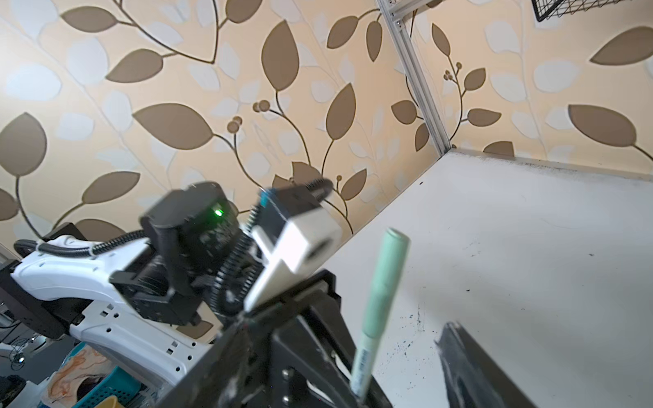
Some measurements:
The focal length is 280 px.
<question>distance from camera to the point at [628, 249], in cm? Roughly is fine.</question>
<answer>38 cm.</answer>
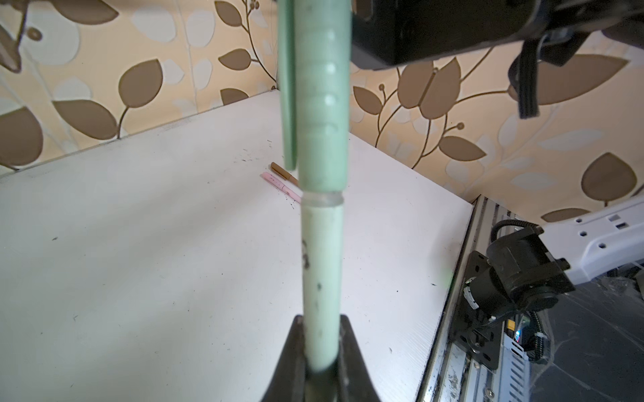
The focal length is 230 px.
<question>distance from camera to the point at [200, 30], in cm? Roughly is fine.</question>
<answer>54 cm.</answer>
